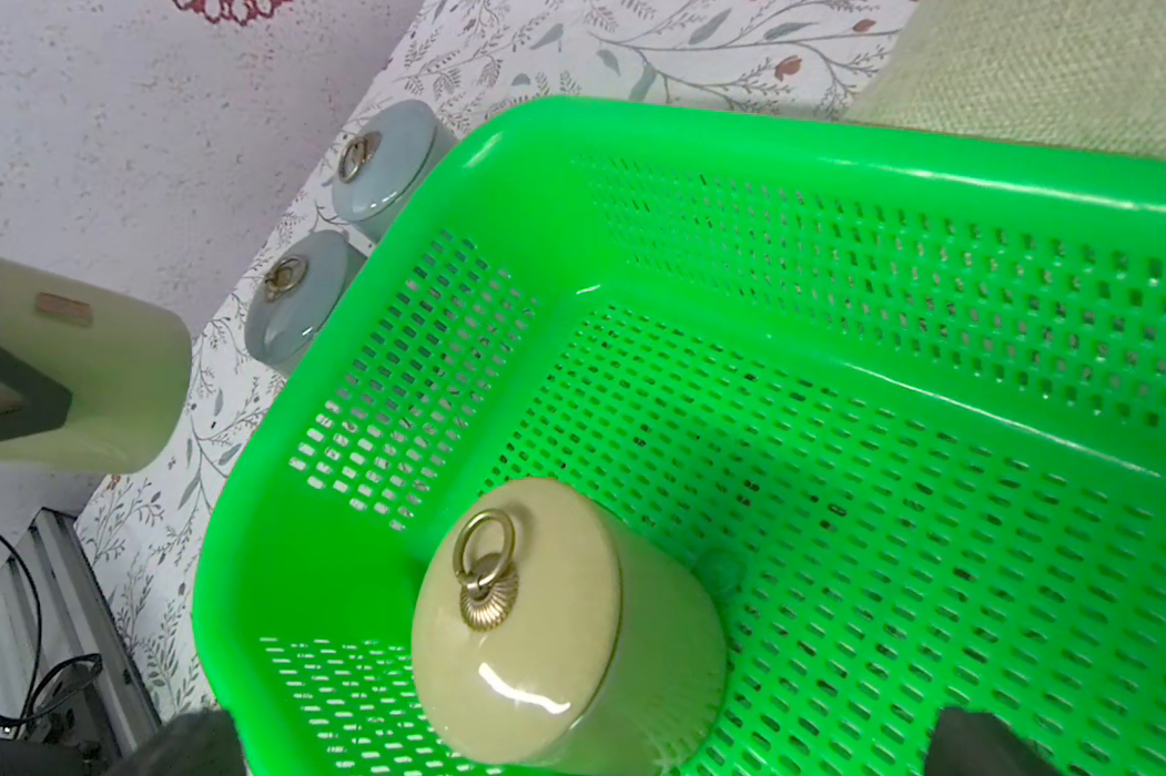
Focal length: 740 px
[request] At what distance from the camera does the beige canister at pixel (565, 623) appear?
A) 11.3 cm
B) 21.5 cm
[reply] B
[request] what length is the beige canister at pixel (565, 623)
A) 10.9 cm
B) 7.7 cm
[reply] A
